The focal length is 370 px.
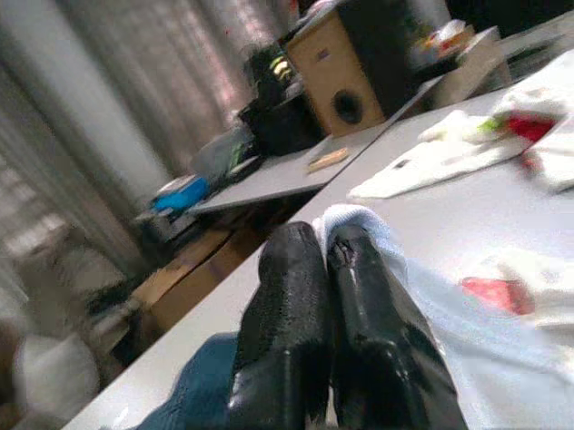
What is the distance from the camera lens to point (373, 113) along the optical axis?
1047 mm

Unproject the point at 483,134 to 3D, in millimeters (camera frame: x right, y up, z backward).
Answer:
(302, 124, -562)

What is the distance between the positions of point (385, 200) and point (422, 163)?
0.103 meters

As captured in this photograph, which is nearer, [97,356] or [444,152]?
[444,152]

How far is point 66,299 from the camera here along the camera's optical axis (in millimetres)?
1131

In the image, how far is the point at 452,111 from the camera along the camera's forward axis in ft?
2.737

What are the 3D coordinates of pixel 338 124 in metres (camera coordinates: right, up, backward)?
(0.161, 0.285, -1.165)

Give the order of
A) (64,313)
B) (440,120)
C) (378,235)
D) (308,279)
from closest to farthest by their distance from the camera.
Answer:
1. (308,279)
2. (378,235)
3. (440,120)
4. (64,313)

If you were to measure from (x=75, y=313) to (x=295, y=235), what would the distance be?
4.202 feet

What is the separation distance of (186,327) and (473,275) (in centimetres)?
47.1

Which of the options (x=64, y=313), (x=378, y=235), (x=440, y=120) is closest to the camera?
(x=378, y=235)

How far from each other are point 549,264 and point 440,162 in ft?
1.062

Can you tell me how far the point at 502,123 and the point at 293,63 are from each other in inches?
32.22

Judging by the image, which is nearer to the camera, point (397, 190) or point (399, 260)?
point (399, 260)

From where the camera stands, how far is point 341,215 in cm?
9.1

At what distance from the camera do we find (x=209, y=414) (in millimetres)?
272

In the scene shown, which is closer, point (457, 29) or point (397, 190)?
point (397, 190)

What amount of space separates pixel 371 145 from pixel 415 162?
0.863ft

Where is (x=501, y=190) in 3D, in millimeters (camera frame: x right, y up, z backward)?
(275, 31, -468)

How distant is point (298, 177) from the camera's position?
1.013 meters

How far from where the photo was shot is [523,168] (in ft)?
1.594

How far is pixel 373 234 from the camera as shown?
0.092m

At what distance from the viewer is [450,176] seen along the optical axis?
56.5cm
